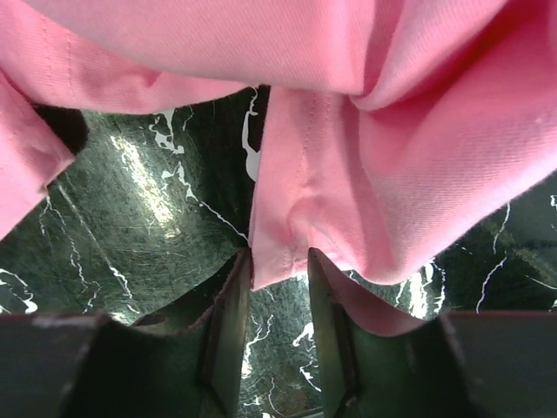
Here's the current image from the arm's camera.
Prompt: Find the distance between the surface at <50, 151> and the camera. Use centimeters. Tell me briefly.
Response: The z-distance from the camera to the surface at <50, 151> is 10.8 centimeters.

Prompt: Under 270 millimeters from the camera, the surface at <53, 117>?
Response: Yes

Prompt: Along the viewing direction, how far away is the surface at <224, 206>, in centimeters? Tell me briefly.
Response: The z-distance from the camera to the surface at <224, 206> is 13.8 centimeters.

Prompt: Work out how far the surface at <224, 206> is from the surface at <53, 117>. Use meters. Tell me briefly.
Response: A string stretched from the surface at <224, 206> to the surface at <53, 117> would measure 0.066 meters.

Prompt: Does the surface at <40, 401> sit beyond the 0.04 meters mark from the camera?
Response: No

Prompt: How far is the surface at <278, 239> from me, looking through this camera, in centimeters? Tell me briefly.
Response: Along the camera's viewing axis, the surface at <278, 239> is 14.5 centimeters out.

